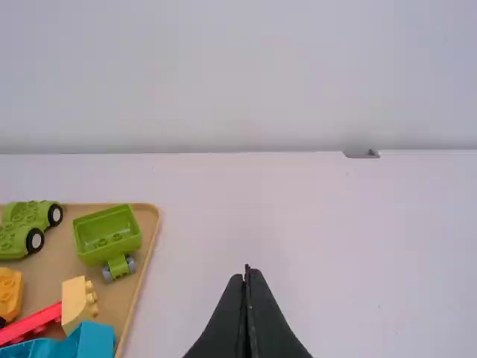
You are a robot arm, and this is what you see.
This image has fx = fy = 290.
* **the green car seen at column 21, row 233 horizontal offset from tool tip:** 25.6 cm left
* **the green car seen at column 21, row 233 forward distance from tips along the gripper's pointing direction:** 20.0 cm
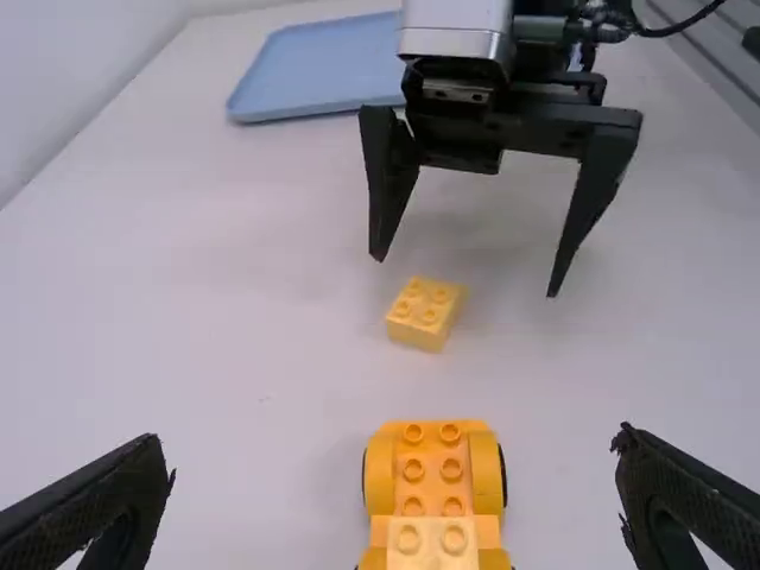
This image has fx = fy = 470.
* **the car seen at column 434, row 475 horizontal offset from tool tip:** 1.8 cm right
* **the loose block seen at column 426, row 314 forward distance from tips along the gripper's pointing direction:** 15.5 cm
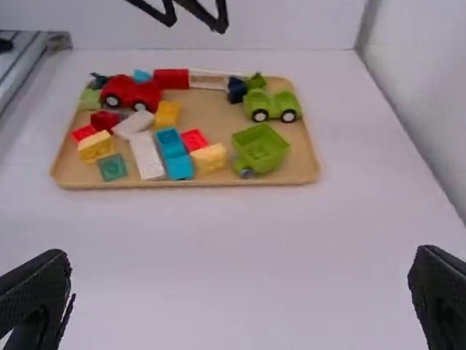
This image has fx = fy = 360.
* **the green bin-shaped block seen at column 260, row 149 horizontal offset from tool tip:** 2.7 cm right
* **the green bin-shaped block seen at column 260, row 149 forward distance from tips along the gripper's pointing direction:** 39.6 cm
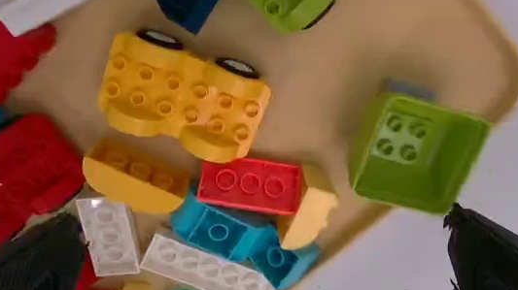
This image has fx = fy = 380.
* **the yellow curved brick seen at column 137, row 175 horizontal offset from tool tip:** 7.9 cm left
* **the tray seen at column 466, row 44 forward distance from tips along the gripper's pointing direction:** 16.5 cm
